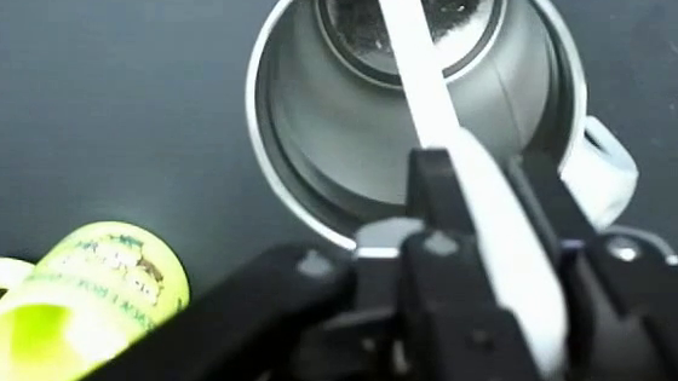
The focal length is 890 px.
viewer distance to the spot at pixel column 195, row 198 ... 48.5 cm
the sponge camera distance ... not visible
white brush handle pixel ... column 472, row 167
